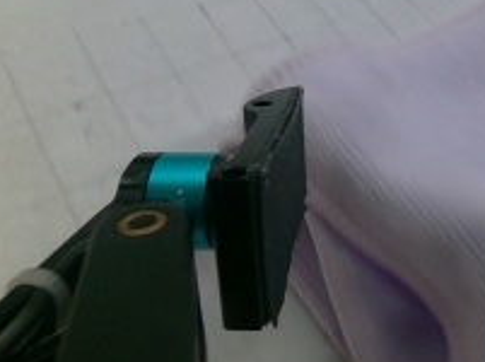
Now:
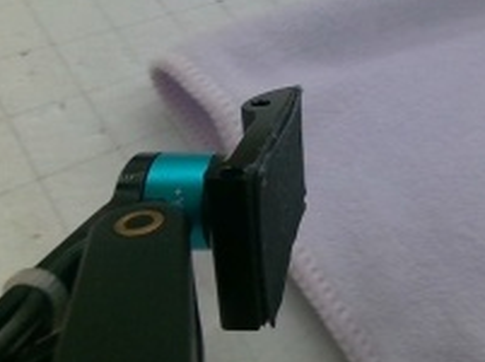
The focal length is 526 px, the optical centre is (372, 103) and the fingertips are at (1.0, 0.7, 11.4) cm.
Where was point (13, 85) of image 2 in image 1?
[66, 147]
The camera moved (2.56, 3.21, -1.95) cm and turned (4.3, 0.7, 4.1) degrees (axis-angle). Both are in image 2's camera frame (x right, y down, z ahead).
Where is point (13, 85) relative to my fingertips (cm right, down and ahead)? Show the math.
In image 1: (66, 147)
Lens distortion: small
With the camera's turn undone = (66, 147) rotated by (-4.3, -0.7, -4.1) degrees = (59, 210)
Parallax in y = 210 - 85 = 125 px
Pixels from centre = 210 - 103 = 107 px
Depth = (focal length · move down - pixels from centre · move ahead) / parallax = (526 · 3.21 - 107 · (-1.95)) / 125 = (1688.46 - (-208.65)) / 125 = 1897.11 / 125 = 15.2 cm
Right of the camera = (x - centre x) · depth / focal length = (13 - 372) · 15.2 / 526 = -10.4 cm
Down from the camera = (y - centre y) · depth / focal length = (85 - 103) · 15.2 / 526 = -0.5 cm
Offset = (right, down, depth) - fingertips = (-10.4, -0.5, 15.2) - (1.0, 0.7, 11.4) = (-11.4, -1.2, 3.8) cm
Between the fingers? no
